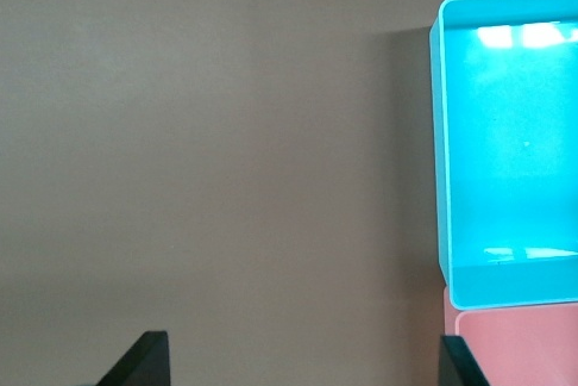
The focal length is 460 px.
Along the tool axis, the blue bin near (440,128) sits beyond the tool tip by 353 mm.
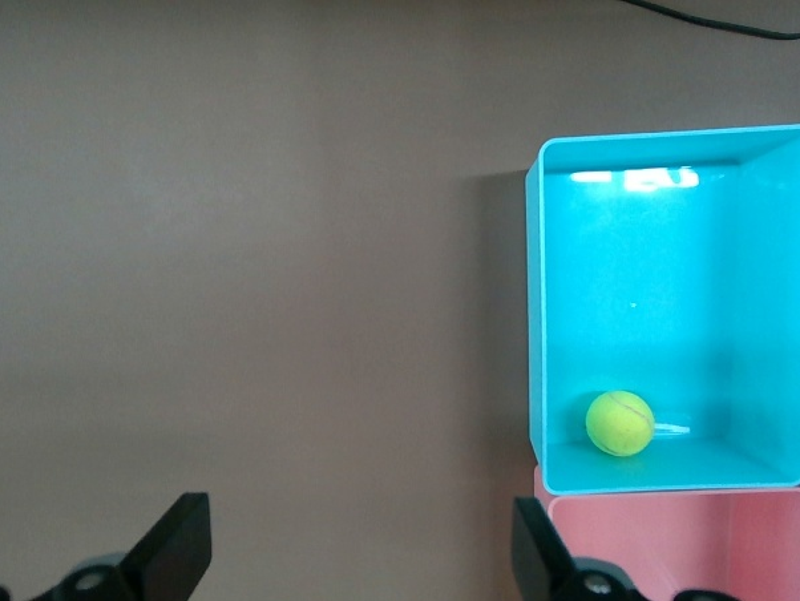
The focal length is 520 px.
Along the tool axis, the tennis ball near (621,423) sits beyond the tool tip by 345 mm.
